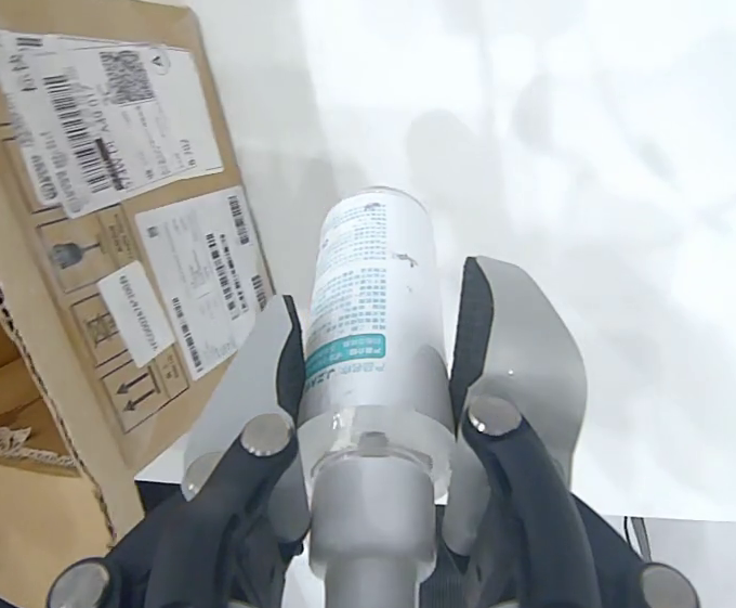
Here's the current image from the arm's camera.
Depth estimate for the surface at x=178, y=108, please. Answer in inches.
12.5 inches
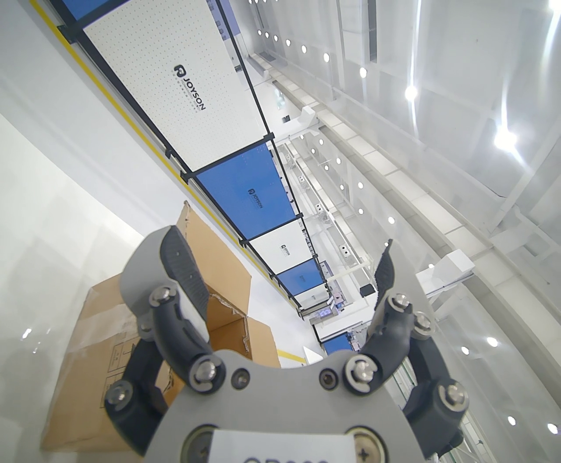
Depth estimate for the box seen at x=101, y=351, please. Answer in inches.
11.3 inches
